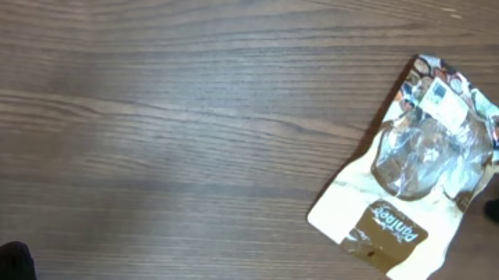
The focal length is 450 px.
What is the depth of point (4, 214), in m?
0.383
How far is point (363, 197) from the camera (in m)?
0.477
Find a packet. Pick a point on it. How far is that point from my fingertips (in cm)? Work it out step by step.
Where the fingertips would meet: at (259, 268), depth ≈ 9.5 cm
Packet: at (388, 211), depth ≈ 48.4 cm
Forward = object depth - fingertip depth = 48.4 - 9.5 = 38.9 cm
Right of the fingertips ≈ 13.5 cm
Down from the fingertips ≈ 7.7 cm
Total distance = sqrt(forward^2 + right^2 + down^2) = sqrt(38.9^2 + 13.5^2 + 7.7^2) = 41.9 cm
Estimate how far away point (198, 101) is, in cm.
43.5
